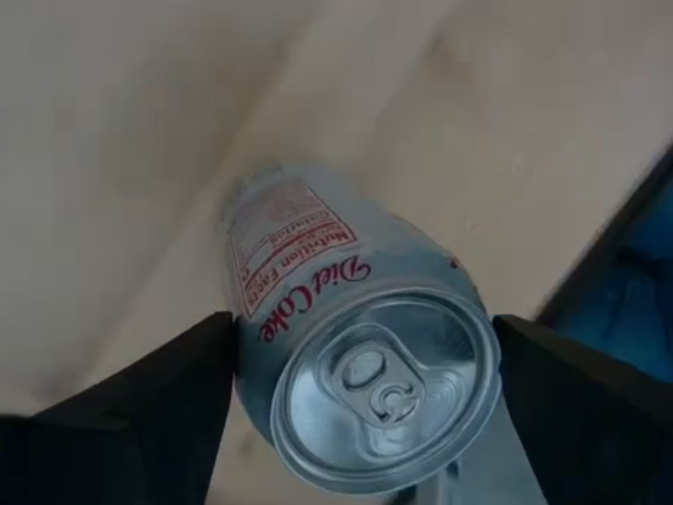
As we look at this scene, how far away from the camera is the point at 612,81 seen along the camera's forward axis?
0.735 feet

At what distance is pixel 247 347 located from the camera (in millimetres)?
104

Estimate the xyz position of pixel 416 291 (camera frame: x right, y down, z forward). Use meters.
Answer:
(0.017, 0.008, 0.097)

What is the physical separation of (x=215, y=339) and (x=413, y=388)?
47 mm

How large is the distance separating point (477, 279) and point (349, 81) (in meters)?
0.123

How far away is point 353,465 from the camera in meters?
0.107

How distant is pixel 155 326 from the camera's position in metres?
0.213

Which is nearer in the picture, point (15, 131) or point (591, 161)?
point (15, 131)

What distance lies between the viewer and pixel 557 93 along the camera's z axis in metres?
0.220

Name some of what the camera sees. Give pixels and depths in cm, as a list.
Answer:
- silver Diet Coke can (343, 337): 9.8 cm

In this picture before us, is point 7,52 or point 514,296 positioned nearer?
point 7,52

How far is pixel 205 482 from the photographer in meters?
0.084

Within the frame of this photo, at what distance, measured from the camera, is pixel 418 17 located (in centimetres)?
19.1

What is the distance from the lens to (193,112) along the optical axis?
0.183 metres

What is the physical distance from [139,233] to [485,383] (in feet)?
0.499

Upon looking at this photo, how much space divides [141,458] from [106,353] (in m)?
0.172

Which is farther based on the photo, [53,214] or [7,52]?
[53,214]

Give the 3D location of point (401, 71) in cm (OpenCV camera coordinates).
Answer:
(2.7, -7.7, 19.7)
